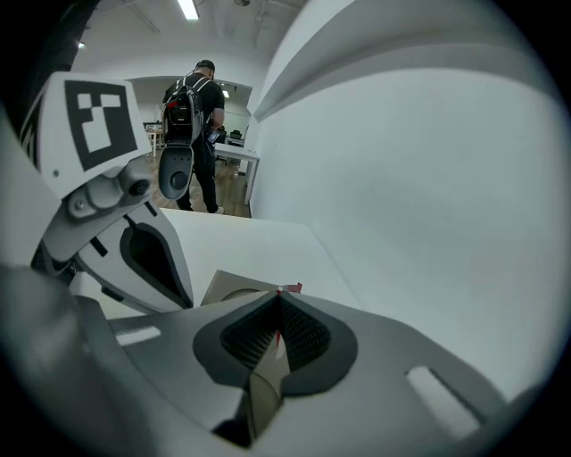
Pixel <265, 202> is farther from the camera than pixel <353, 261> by 87 cm.
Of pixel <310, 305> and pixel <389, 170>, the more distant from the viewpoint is pixel <389, 170>.
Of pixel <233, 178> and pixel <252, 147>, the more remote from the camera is pixel <233, 178>.
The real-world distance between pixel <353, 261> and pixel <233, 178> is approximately 318 cm.
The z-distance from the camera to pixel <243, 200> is 221 cm.
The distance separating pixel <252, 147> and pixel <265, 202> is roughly 189 cm.
